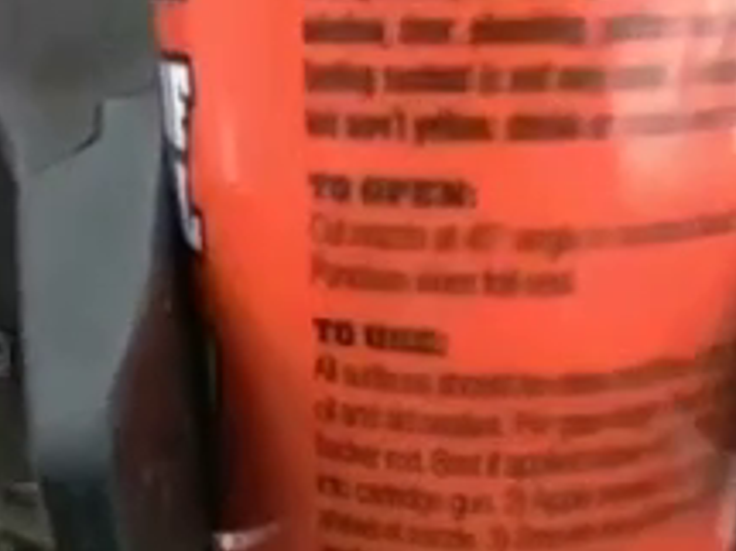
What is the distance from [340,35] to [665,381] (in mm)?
30

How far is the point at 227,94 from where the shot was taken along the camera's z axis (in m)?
0.070

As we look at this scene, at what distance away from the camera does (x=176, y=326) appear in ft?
0.243

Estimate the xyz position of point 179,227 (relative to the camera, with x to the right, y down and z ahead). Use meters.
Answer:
(-0.013, -0.003, 0.077)

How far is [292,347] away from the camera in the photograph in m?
0.071

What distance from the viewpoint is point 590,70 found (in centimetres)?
6.7

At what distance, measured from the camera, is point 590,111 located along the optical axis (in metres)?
0.067

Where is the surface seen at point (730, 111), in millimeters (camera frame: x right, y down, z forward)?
(23, -10, 71)

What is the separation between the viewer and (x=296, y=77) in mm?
67

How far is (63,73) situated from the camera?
0.098 m

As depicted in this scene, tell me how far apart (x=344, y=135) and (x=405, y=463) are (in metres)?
0.021

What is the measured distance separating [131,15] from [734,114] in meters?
0.056

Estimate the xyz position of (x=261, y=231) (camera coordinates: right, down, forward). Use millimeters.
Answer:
(-7, -3, 71)

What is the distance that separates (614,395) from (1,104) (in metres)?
0.057

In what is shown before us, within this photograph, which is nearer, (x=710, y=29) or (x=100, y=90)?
(x=710, y=29)

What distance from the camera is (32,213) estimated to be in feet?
0.240

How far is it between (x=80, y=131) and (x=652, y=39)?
4.6cm

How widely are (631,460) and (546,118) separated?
0.91 inches

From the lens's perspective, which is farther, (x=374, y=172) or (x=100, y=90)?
(x=100, y=90)

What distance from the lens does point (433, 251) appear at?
67 mm
